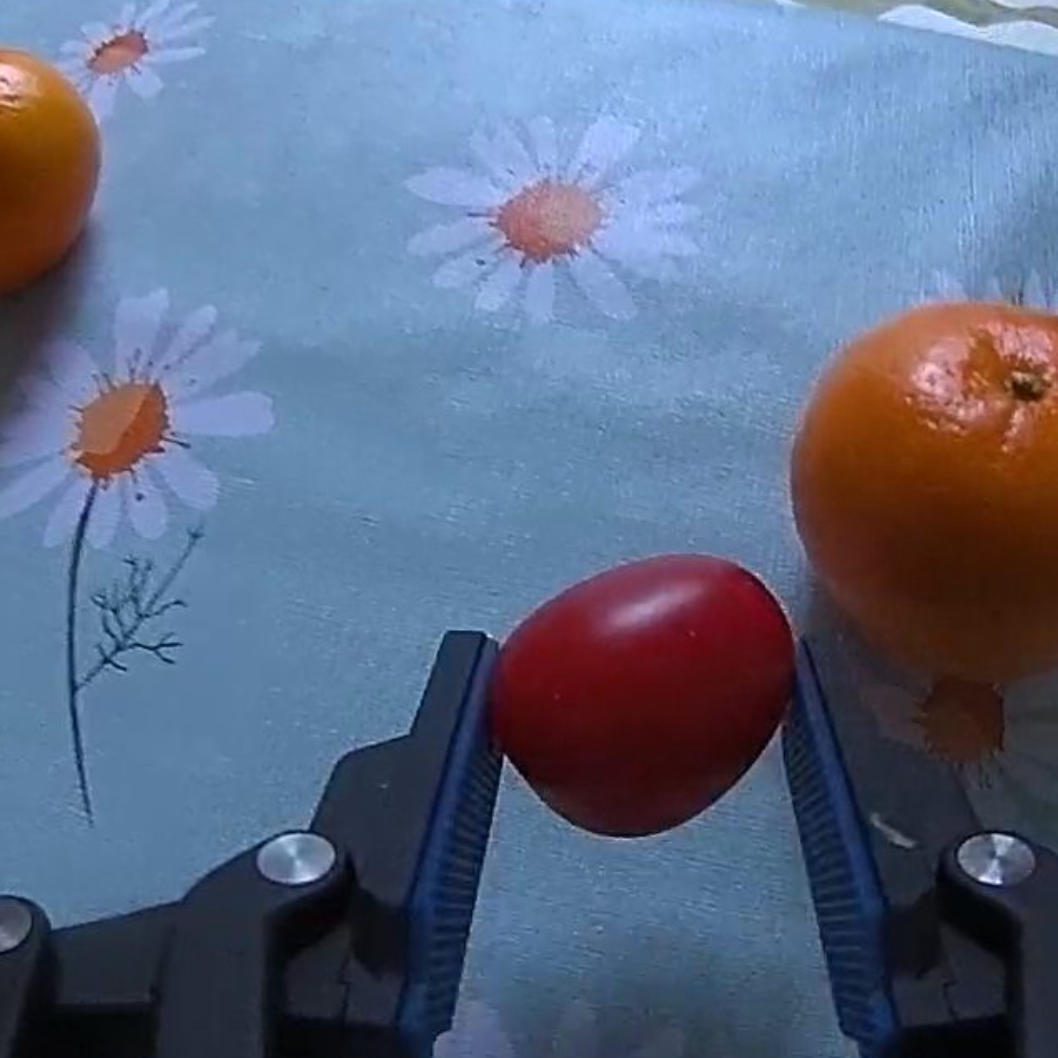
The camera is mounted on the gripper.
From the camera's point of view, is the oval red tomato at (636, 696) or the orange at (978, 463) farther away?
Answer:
orange
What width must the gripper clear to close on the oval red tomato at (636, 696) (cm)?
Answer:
3.3
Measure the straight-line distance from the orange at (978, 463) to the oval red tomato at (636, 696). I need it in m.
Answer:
0.056
